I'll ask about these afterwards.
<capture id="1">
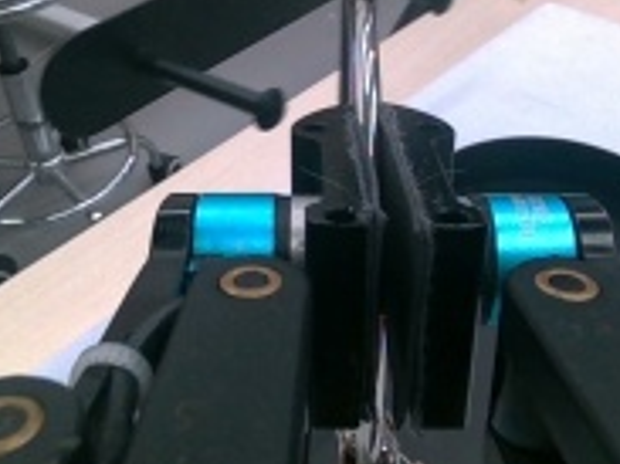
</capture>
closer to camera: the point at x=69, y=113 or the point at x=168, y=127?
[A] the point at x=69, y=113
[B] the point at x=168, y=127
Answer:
[A]
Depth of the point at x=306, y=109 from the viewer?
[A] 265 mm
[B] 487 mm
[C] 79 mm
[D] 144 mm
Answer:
[B]
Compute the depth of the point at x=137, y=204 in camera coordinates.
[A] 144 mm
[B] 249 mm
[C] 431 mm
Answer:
[C]
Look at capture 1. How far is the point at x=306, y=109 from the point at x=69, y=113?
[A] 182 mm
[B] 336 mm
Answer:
[B]
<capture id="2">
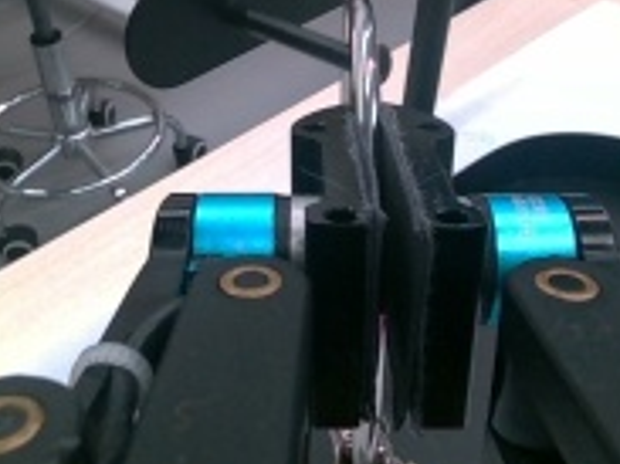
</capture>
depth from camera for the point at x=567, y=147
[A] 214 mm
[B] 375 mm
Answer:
[B]
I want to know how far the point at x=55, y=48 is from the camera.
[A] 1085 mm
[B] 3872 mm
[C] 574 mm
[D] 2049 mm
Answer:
[A]
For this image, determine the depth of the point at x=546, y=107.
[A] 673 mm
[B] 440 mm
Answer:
[B]
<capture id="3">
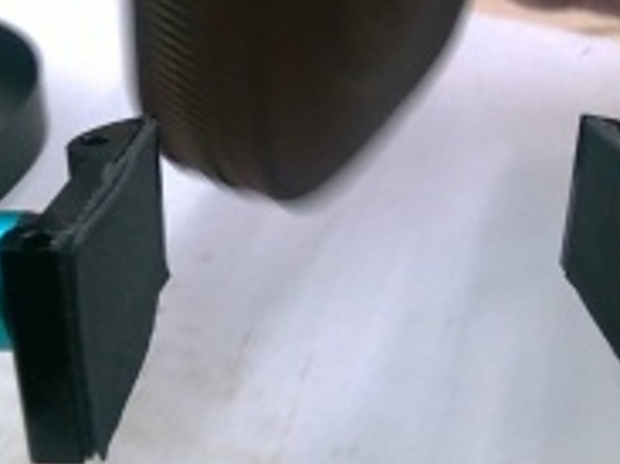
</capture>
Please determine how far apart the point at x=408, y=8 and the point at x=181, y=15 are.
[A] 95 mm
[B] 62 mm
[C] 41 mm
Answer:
[B]
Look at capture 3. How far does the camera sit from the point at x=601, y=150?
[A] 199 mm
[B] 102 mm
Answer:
[B]
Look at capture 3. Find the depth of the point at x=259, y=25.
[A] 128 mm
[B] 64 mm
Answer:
[A]
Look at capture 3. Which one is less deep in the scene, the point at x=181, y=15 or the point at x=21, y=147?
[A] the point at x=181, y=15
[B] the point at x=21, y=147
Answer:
[A]
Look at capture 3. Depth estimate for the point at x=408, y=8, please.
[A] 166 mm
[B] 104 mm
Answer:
[A]
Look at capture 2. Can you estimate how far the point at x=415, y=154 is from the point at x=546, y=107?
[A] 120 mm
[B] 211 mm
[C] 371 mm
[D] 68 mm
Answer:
[C]
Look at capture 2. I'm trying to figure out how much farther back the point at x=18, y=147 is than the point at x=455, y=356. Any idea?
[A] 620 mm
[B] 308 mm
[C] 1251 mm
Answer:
[C]
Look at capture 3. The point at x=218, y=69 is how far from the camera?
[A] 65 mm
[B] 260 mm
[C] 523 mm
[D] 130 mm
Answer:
[D]
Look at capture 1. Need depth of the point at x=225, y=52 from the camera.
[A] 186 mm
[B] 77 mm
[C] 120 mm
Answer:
[A]
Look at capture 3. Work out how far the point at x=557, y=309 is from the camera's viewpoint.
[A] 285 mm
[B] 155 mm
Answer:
[A]
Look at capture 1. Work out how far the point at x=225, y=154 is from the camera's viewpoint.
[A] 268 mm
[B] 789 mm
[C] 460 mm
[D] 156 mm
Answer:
[C]
